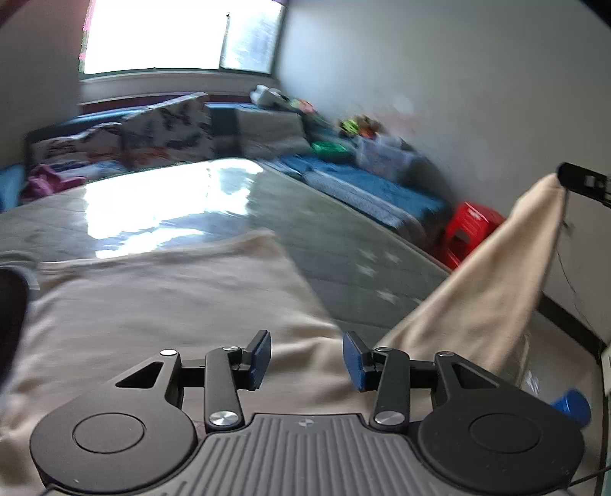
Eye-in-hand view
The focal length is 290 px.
1. How much distance lies between the spot at pixel (217, 301) and the cream garment at (153, 305), point to point in cm?
My estimate is 6 cm.
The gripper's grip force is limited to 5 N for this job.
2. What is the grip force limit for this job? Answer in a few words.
5 N
3. Camera-to-spot at pixel (179, 83) range in cm?
About 203 cm from the camera.
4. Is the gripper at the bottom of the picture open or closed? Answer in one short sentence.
The gripper is open.
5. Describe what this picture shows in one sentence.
A cream cloth lies on a shiny grey table with one corner held up by a black gripper on the right, in a room with a cushioned sofa, a window and a red stool.
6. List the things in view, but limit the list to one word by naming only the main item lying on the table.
Cloth
7. The cream garment at (153, 305) or the grey quilted table at (344, 237), which one's closer?
The cream garment is nearer the lens.
8. Could you tell me how far apart the grey quilted table at (344, 237) and the spot at pixel (349, 56) really are in cm?
Just about 250 cm.
